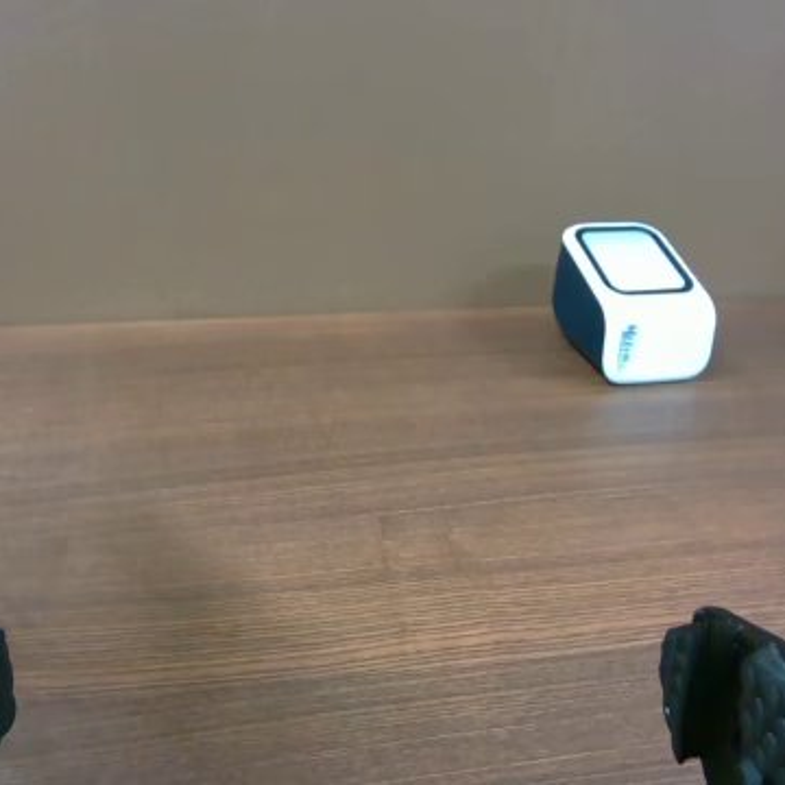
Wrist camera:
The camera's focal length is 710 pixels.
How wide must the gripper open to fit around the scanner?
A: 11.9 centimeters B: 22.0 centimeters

A

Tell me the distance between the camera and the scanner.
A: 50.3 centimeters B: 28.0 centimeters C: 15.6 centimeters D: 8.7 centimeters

A

